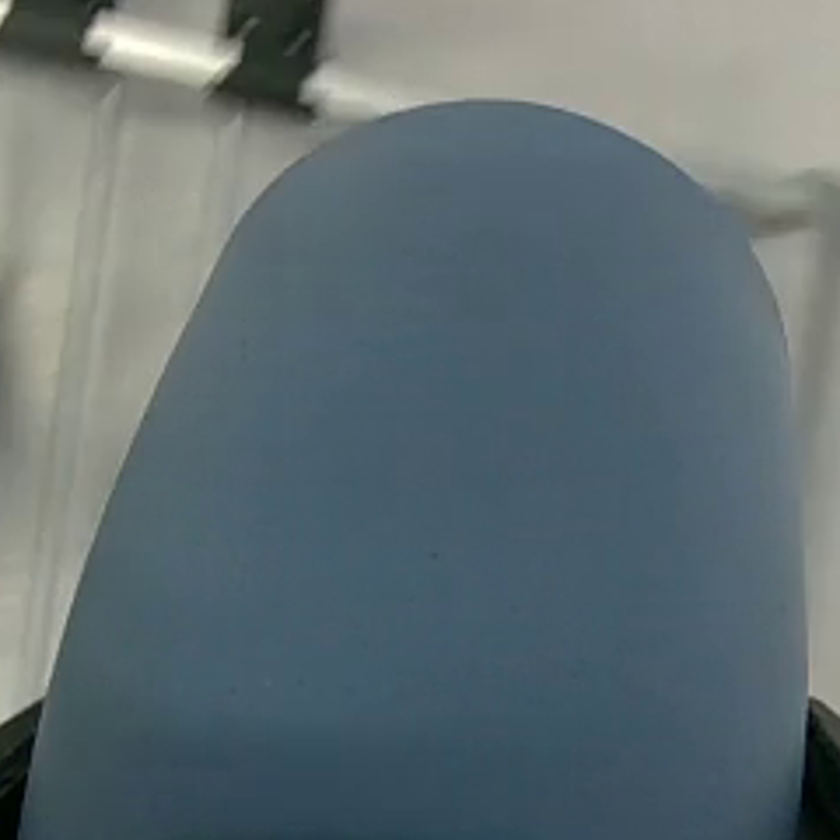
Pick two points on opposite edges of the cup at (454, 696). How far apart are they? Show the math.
Physical span ~ 5.9 cm
Endpoints: (72, 620), (799, 766)
Span in the image = sqrt((799 - 72)**2 + (766 - 620)**2) = 742 px
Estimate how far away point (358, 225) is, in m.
0.14
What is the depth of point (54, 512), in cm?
31.3
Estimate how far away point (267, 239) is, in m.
0.14
